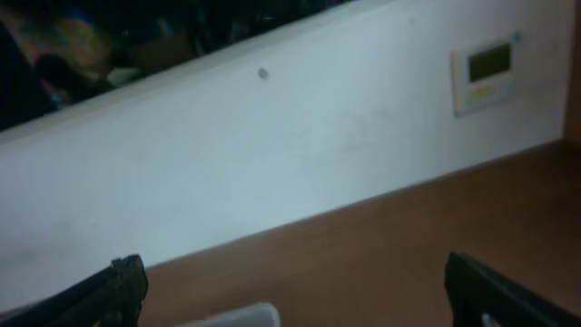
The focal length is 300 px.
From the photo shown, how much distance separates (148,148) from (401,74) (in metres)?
0.533

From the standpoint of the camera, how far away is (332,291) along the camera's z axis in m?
0.486

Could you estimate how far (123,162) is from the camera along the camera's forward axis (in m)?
0.609

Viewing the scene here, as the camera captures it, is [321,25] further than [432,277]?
Yes

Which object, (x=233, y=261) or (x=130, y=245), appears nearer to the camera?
(x=233, y=261)

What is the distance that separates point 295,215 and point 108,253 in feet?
1.492

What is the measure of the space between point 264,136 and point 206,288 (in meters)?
0.324

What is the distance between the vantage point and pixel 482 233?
0.493m

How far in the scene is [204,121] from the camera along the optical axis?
0.590 metres

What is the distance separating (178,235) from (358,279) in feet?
1.397

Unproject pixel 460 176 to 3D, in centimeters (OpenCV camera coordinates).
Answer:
(38.0, 3.1, 64.3)

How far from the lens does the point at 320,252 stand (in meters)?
0.574

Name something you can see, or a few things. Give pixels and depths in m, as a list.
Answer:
- wall thermostat (488, 74): 0.591 m

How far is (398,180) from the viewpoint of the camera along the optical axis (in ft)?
2.235

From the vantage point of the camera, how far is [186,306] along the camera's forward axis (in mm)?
554

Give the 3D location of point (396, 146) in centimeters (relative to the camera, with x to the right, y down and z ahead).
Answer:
(23.8, -3.4, 64.7)

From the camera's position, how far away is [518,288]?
0.224 feet
